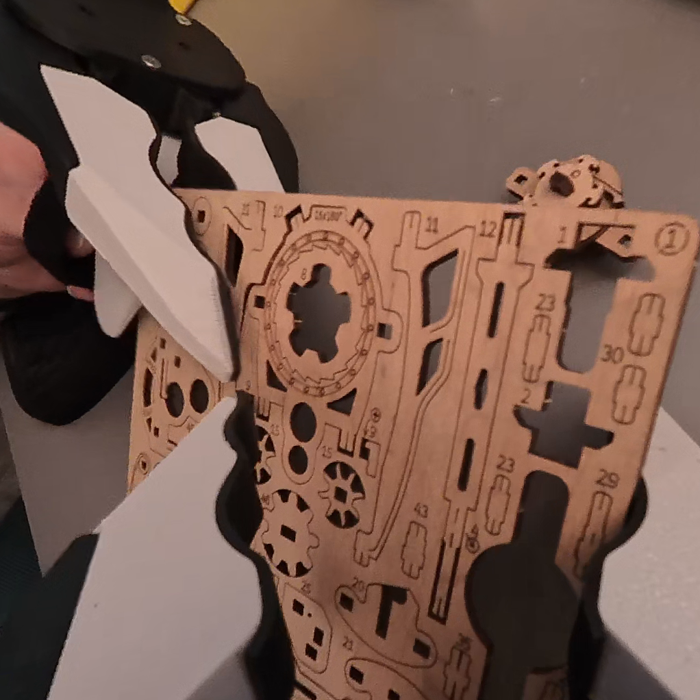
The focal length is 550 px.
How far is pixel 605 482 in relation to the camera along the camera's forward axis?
3.47 inches

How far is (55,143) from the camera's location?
0.16 metres

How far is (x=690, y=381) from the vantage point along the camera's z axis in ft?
0.44

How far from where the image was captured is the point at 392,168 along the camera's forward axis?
0.789 ft

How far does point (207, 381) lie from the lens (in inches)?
6.54

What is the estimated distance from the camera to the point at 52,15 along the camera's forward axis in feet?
0.64

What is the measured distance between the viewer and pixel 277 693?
0.237 feet

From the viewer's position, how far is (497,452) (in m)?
0.10

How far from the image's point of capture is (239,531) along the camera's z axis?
10.2cm
